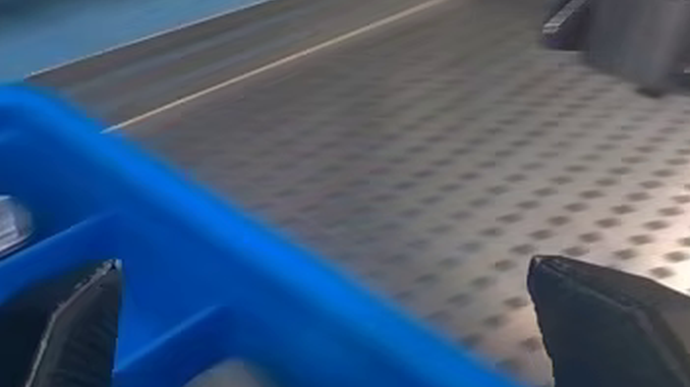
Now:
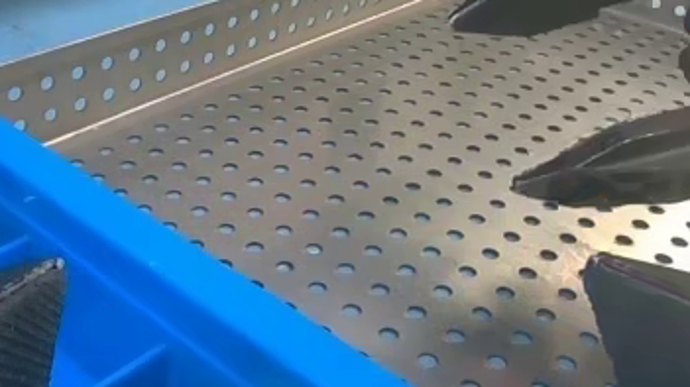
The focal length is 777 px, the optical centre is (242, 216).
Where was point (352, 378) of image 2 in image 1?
[380, 320]
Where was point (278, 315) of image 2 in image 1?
[320, 273]
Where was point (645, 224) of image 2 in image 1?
[626, 209]
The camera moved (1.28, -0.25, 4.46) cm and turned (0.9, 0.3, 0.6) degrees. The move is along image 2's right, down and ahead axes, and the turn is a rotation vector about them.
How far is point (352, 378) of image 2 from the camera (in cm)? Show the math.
Match in image 1: (380, 320)
Lens distortion: small
Without the rotation = (380, 320) rotated by (-0.9, -0.3, -0.6) degrees = (377, 331)
Parallax in y = 331 - 378 = -47 px
Pixels from centre = 331 - 216 = 115 px
Depth = (focal length * move down - pixels from centre * move ahead) / parallax = (777 * (-0.25) - 115 * 4.46) / (-47) = (-194.25 - 512.9) / (-47) = -707.15 / (-47) = 15.0 cm
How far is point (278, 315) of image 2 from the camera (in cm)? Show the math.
Match in image 1: (320, 273)
Lens distortion: small
Without the rotation = (320, 273) rotated by (-0.9, -0.3, -0.6) degrees = (317, 284)
Parallax in x = 317 - 278 = 39 px
Pixels from centre = 317 - 242 = 75 px
Depth = (focal length * move right - pixels from centre * move ahead) / parallax = (777 * 1.28 - 75 * 4.46) / 39 = (994.56 - 334.5) / 39 = 660.06 / 39 = 16.9 cm
